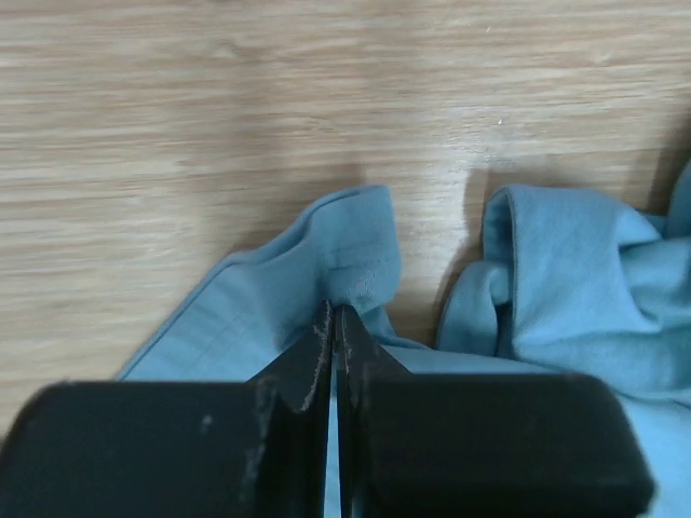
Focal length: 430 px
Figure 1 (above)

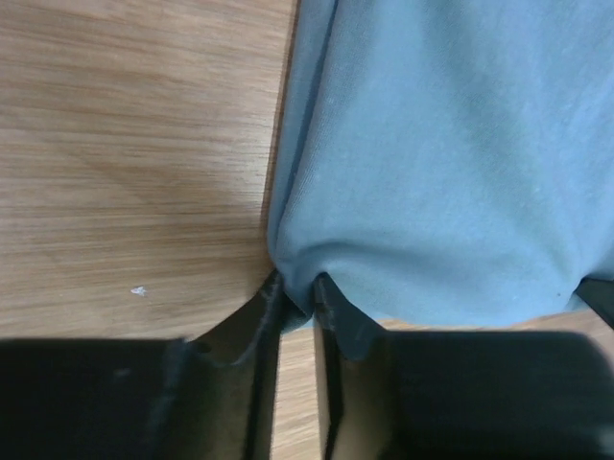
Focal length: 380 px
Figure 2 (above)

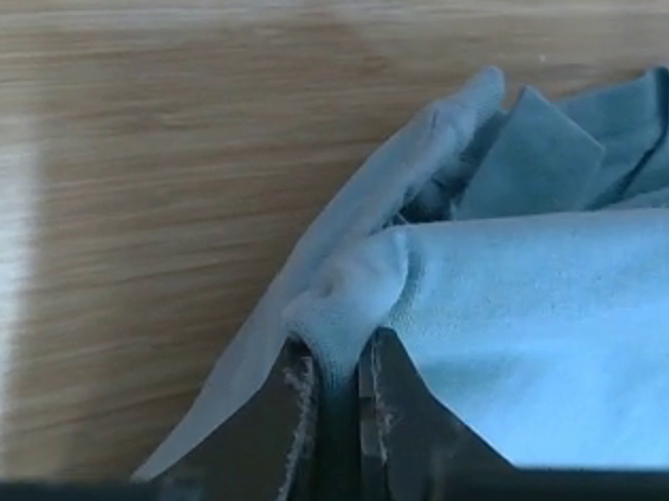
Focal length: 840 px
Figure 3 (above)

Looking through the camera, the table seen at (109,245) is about 237 mm away.
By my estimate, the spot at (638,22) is 299 mm from the camera.
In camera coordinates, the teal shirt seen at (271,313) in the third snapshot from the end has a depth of 151 mm.
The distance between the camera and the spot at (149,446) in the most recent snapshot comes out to 269 mm.
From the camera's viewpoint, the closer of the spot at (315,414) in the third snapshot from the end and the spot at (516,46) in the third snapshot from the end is the spot at (315,414) in the third snapshot from the end.
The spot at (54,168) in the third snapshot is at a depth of 222 mm.
